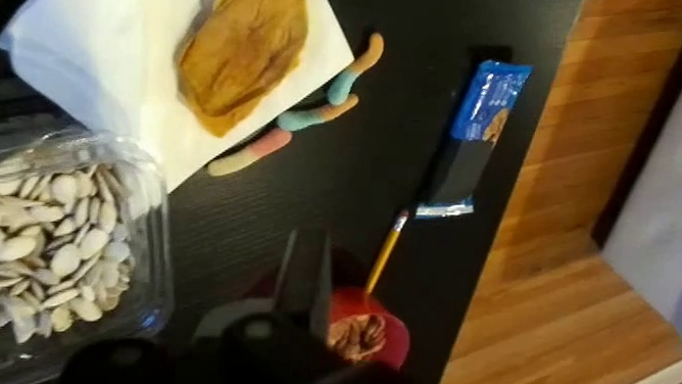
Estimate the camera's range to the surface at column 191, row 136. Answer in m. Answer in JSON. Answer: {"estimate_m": 0.437}
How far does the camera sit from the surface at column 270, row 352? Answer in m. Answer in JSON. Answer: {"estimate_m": 0.111}
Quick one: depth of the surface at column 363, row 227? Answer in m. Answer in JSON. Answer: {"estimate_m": 0.581}
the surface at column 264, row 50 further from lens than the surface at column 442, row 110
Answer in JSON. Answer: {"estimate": false}
